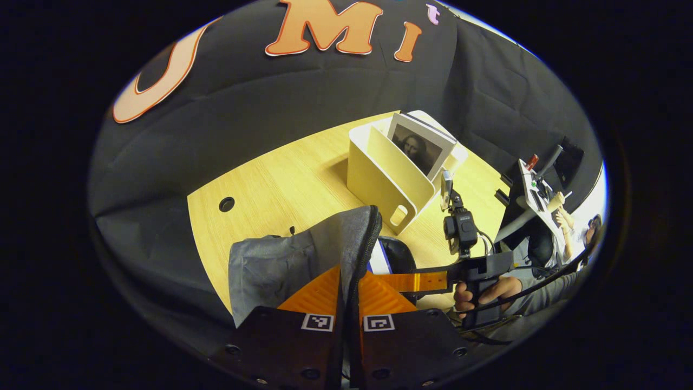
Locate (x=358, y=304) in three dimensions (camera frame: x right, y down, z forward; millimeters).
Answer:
(8, 70, 83)

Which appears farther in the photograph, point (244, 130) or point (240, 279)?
point (244, 130)

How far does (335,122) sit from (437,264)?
2.177ft

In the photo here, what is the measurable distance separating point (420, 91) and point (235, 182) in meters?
0.89

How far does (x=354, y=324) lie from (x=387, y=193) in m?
0.32

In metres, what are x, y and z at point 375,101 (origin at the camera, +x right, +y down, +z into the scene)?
(0.130, -0.474, 0.628)

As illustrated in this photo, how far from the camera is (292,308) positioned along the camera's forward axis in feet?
0.24

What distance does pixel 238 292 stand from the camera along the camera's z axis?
0.26 m

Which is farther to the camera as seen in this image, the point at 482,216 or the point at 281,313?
the point at 482,216

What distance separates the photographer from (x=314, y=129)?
620 millimetres

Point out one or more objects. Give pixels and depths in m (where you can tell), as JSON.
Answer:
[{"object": "cream bookshelf", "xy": [379, 173], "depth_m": 0.342}, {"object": "portrait cover", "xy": [419, 149], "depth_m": 0.356}, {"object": "grey schoolbag", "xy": [270, 265], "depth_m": 0.319}, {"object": "desk", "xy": [533, 189]}]

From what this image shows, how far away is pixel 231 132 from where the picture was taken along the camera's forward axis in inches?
15.36

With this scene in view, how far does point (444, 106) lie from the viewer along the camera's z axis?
2.416 ft

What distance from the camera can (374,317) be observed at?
6.3 cm

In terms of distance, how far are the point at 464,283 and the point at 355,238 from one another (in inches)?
7.05

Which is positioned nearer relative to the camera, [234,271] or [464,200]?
[234,271]

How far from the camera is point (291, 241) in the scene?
0.36m

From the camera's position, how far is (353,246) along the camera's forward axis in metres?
0.13
